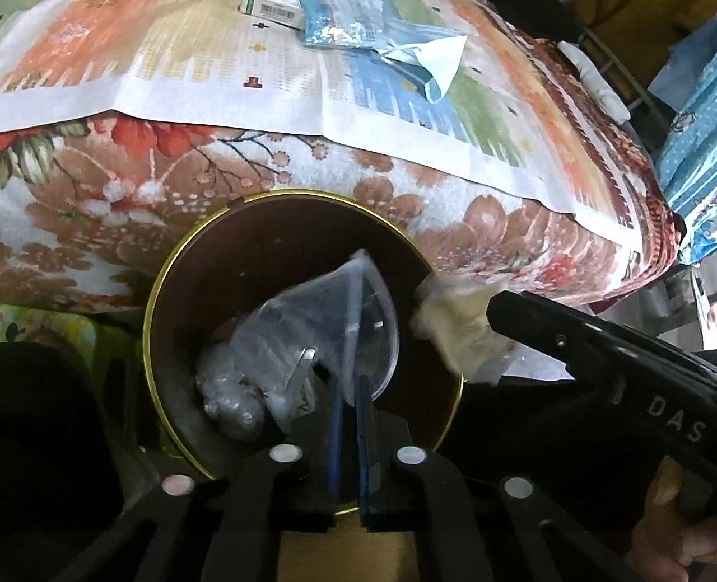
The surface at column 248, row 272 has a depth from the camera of 35.2 cm.
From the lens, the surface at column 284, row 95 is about 22.1 cm away.
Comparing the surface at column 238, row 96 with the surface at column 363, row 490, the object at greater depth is the surface at column 238, row 96.
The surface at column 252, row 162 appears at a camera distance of 22.6 cm.
